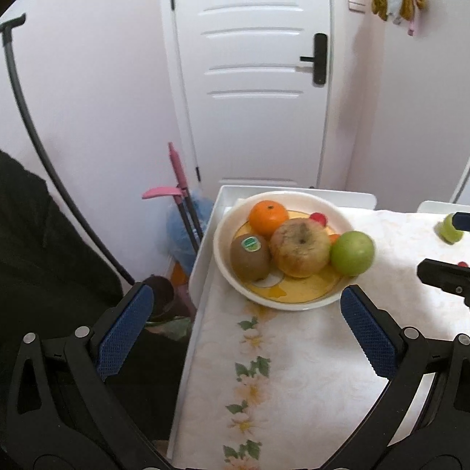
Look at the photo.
Q1. Splitting the image with a vertical line between the tangerine at (268, 214) and the green apple at (353, 250), is the tangerine at (268, 214) in the left or right part?
A1. left

Q2. Pushing the tangerine at (268, 214) in a straight line until it touches the green apple at (353, 250): which way does the tangerine at (268, 214) travel in the camera's view, right or left?
A2. right

